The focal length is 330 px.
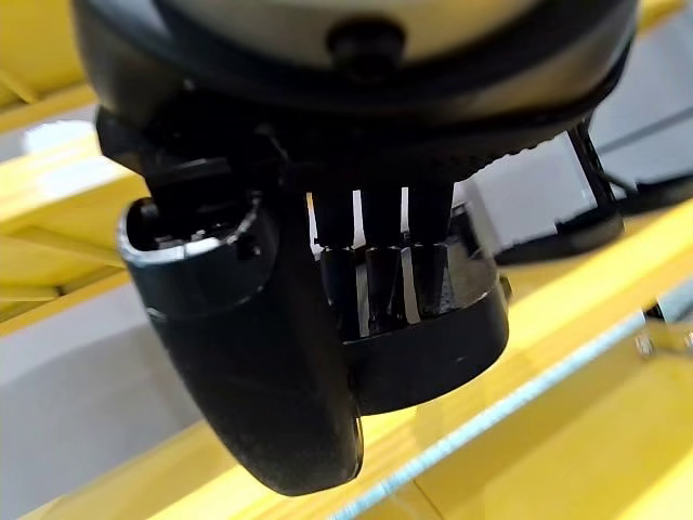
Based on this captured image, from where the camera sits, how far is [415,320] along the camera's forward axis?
101 millimetres

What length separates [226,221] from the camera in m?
0.063

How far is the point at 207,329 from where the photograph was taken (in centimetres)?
6.3

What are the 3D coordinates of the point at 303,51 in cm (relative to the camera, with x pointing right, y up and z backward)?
(-0.6, 3.1, -4.6)

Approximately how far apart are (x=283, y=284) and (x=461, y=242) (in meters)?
0.075

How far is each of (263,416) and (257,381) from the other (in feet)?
0.034

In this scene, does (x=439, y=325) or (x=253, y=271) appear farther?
(x=439, y=325)

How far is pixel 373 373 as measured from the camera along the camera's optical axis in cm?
10.3

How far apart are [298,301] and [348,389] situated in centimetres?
3.2

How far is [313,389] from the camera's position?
0.242 ft

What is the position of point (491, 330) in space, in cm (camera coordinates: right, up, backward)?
(4.8, -1.9, -10.7)

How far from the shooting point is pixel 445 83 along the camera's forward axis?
0.048 m

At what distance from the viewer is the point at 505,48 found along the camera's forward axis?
0.146ft

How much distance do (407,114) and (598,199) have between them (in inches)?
40.05

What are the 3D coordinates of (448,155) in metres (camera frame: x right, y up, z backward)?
(0.020, 0.022, -0.061)

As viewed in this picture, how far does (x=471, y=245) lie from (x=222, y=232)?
0.087m

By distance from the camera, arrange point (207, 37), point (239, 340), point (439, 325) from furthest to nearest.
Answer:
point (439, 325)
point (239, 340)
point (207, 37)

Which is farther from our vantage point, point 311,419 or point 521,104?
point 311,419

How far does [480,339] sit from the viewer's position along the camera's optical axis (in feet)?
0.348

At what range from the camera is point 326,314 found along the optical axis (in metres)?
0.077

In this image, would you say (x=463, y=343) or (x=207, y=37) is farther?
(x=463, y=343)

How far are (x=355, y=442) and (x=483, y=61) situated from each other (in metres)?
0.090

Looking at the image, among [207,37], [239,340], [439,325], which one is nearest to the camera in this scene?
[207,37]
